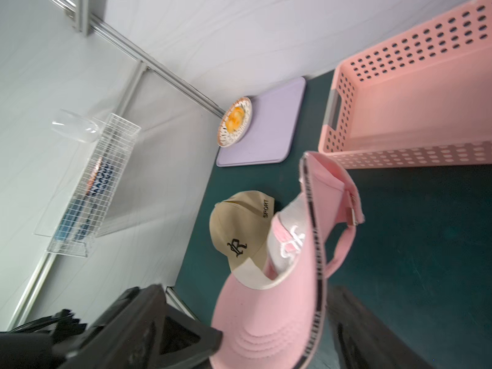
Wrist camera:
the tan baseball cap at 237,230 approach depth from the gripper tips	33.4 cm.
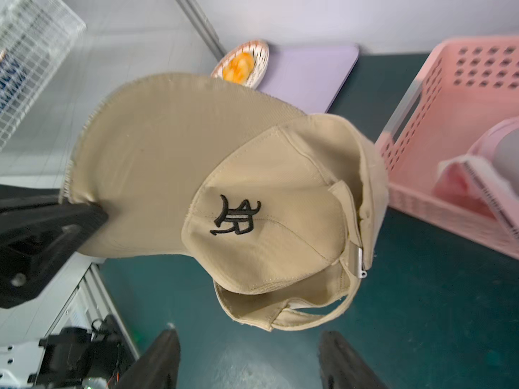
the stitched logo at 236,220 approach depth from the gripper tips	11.1 cm.
